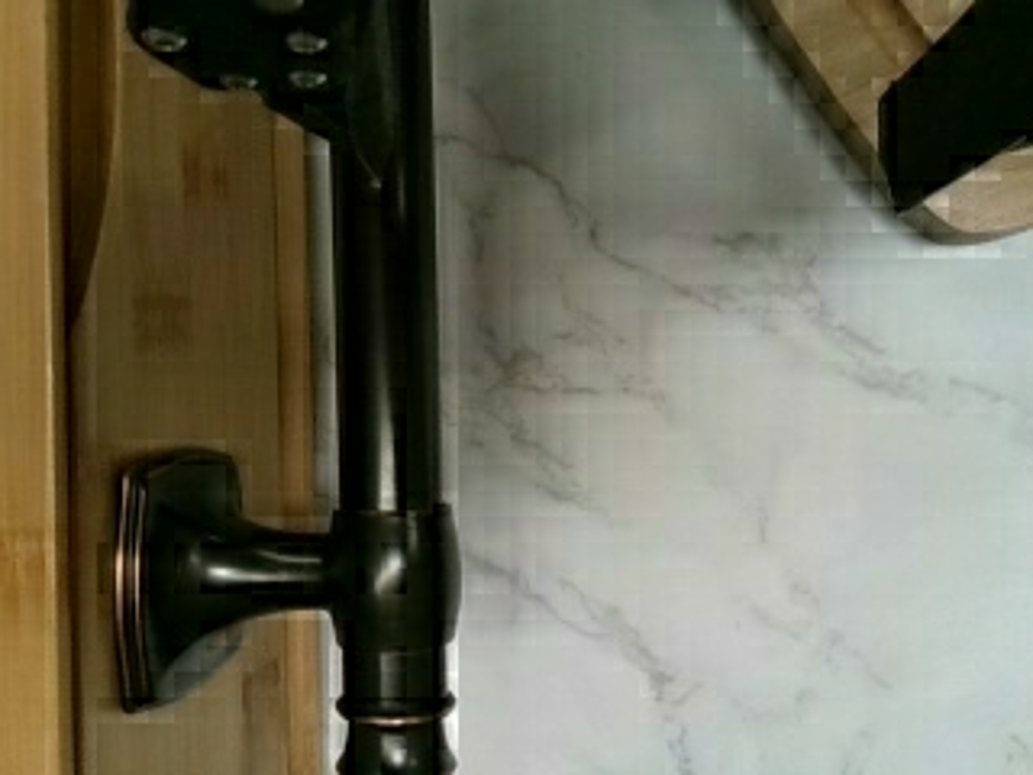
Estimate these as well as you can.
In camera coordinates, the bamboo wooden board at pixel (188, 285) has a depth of 0.23 m.
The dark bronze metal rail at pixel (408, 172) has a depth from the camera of 0.20 m.
